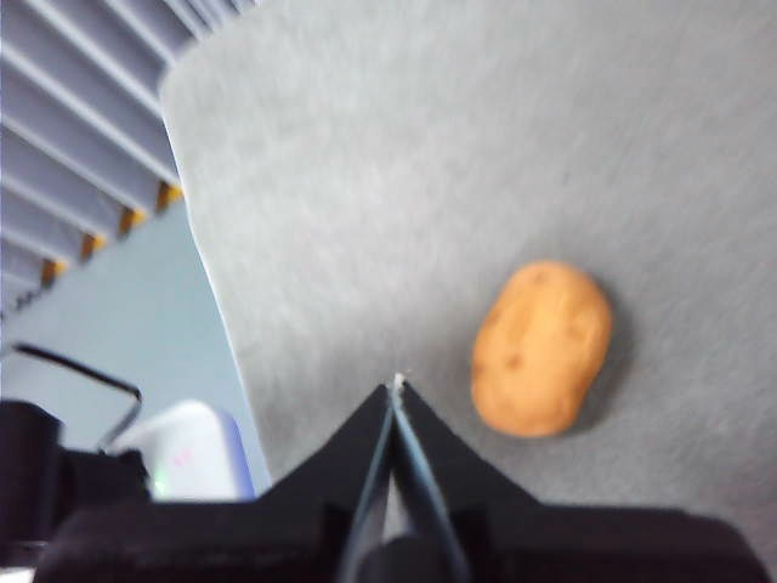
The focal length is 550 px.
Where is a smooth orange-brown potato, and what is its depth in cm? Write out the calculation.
Location: (543, 337)
Edge pixels: (500, 430), (578, 270)
Size in pixels = sqrt((578 - 500)**2 + (430 - 270)**2) = 178 px
Physical size ~ 8.7 cm
Distance from the camera = focal length * physical size / size in pixels = 550 * 8.7 / 178 = 26.9 cm
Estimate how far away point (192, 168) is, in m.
0.46
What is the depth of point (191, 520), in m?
0.06
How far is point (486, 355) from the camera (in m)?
0.27
